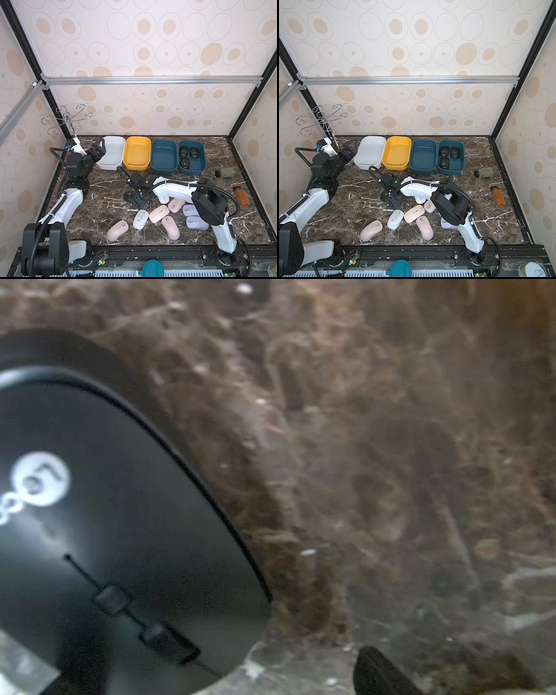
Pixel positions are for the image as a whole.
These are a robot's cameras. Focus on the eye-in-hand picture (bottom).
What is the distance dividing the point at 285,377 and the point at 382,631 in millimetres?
87

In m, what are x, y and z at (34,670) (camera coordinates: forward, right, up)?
(0.083, -0.078, -0.055)

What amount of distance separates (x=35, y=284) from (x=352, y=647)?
0.457ft

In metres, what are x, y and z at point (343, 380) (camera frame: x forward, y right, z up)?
(0.093, 0.018, 0.029)

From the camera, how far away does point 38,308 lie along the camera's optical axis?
0.228ft

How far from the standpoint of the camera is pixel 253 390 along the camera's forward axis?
0.284 ft

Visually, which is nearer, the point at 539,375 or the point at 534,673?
the point at 539,375

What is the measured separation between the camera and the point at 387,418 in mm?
98

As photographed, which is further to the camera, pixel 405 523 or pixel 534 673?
pixel 534 673

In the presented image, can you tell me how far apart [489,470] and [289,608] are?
7.7 centimetres

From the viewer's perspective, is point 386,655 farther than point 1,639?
Yes

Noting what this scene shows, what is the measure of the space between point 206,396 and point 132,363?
0.071 ft

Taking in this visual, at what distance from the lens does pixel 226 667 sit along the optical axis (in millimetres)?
79

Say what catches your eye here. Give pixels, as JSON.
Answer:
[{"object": "black mouse", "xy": [81, 525]}]

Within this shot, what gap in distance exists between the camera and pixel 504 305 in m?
0.101

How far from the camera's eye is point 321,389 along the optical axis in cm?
9.2

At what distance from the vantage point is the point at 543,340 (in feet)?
0.349

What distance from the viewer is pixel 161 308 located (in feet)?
0.253
